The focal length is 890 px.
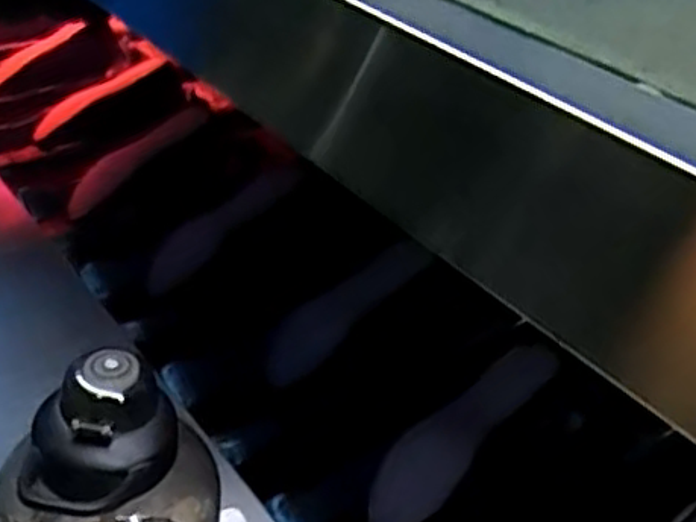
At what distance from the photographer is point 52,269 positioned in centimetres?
89.1

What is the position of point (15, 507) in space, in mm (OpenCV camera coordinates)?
(-181, 134, 480)

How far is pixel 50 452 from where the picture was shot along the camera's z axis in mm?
449

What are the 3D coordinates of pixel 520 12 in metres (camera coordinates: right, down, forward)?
(0.083, -0.120, 0.434)

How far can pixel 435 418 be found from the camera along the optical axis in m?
0.774

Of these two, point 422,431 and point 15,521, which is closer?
point 15,521

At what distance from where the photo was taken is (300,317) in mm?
871

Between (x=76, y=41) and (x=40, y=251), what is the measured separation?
449 mm

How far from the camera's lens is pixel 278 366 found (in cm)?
83.8

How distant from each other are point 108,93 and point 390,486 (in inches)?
26.28

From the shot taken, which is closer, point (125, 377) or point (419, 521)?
point (125, 377)

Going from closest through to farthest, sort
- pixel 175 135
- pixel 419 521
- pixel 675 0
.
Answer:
pixel 675 0 < pixel 419 521 < pixel 175 135

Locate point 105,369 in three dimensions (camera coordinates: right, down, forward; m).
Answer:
(-0.129, 0.057, 0.467)

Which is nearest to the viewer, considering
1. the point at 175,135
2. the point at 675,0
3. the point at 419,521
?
the point at 675,0

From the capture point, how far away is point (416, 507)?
72.1cm

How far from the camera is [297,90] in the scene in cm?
50.8

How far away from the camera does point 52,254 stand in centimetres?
91.0

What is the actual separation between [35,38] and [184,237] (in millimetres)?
473

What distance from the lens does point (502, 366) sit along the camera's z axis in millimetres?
785

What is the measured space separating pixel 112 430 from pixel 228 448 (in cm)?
31.3

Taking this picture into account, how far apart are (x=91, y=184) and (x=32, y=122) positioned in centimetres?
17.8

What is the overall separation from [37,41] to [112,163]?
1.029ft
